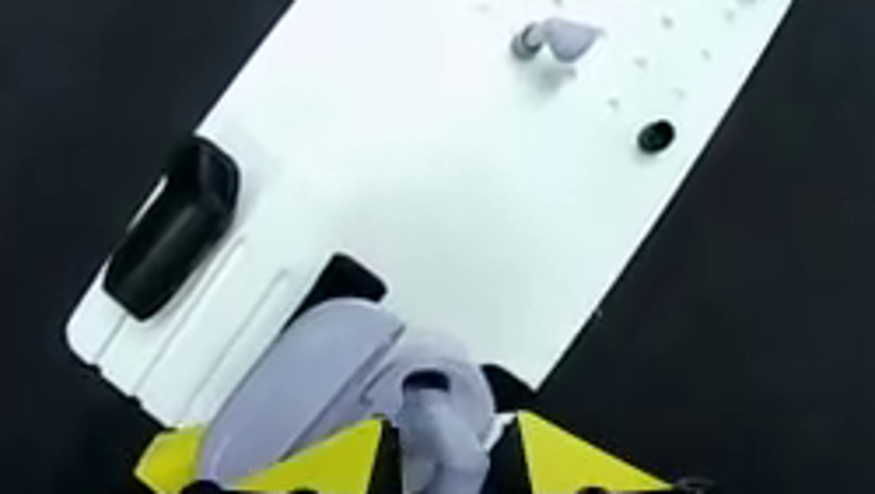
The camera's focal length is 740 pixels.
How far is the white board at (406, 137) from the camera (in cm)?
27.5
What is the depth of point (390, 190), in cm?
26.5
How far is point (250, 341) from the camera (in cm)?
25.6
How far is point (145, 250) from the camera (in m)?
0.230
